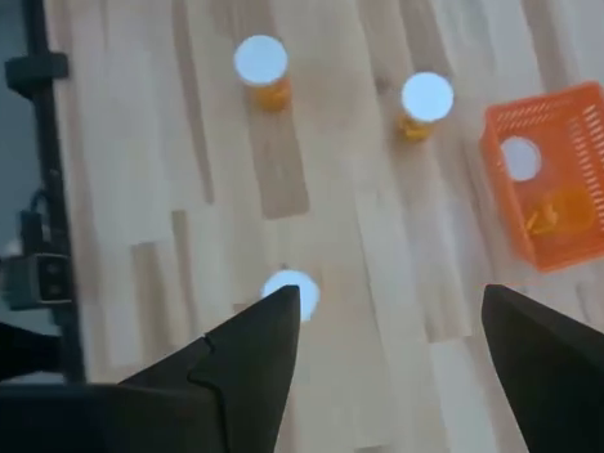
**Which vertical direction in the image is the orange basket located at (573, 211) from the white cap located at (262, 58)? Answer up or down.**
down

**The orange basket located at (573, 211) is where the white cap located at (262, 58) has to end up. Which way does it move, left or right?**
right

**Quick check: is the white cap located at (262, 58) more than 4 in wide? (Y/N)**
N

